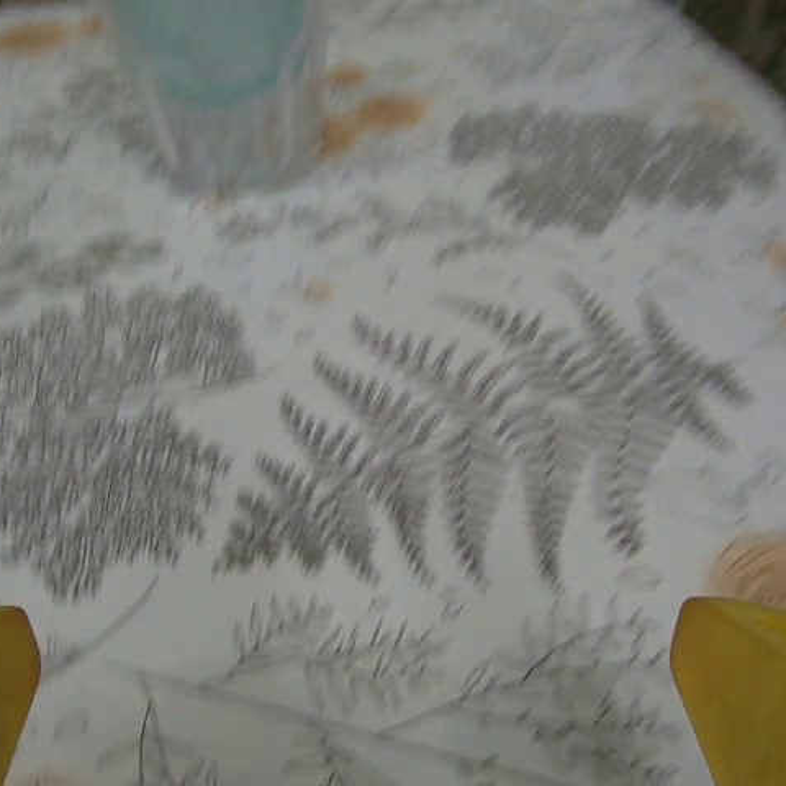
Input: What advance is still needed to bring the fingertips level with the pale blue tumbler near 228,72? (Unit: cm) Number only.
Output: 16.3
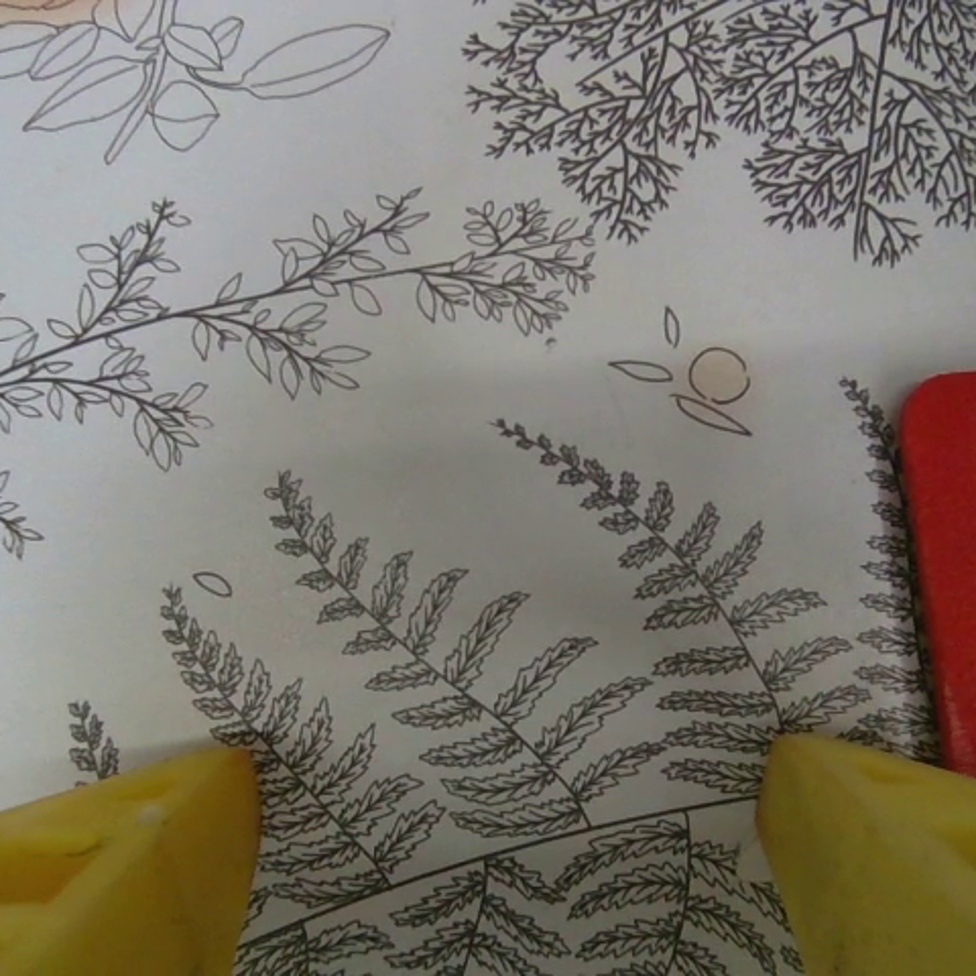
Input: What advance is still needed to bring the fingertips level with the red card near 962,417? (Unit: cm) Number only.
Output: 1.9
